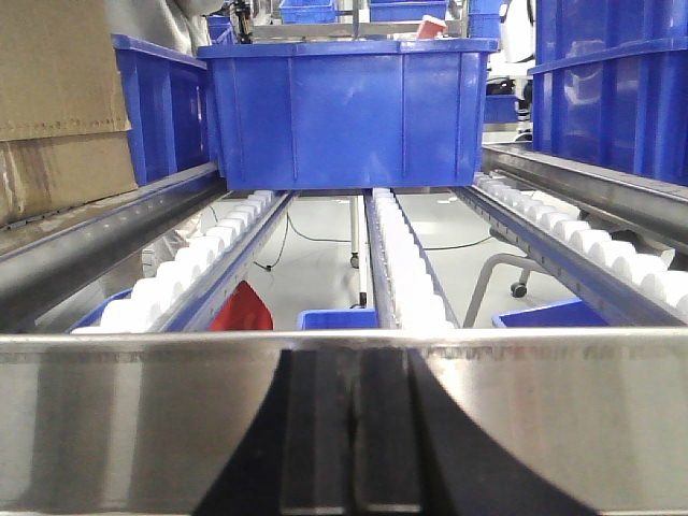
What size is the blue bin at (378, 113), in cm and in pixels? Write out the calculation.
Real size ≈ 33.8 cm
Edge pixels: (219, 118), (482, 111)
Size in the image = √((482 - 219)² + (118 - 111)²) = 263 px
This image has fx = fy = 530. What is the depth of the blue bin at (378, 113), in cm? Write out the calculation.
Depth = focal length × real size / size in the image = 530 × 33.8 / 263 = 68.1 cm
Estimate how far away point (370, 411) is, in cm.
8.6
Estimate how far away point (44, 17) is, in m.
0.461
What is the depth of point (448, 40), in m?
0.645
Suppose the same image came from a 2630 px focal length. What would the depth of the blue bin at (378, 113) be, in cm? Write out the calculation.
Depth = focal length × real size / size in the image = 2630 × 33.8 / 263 = 338.0 cm
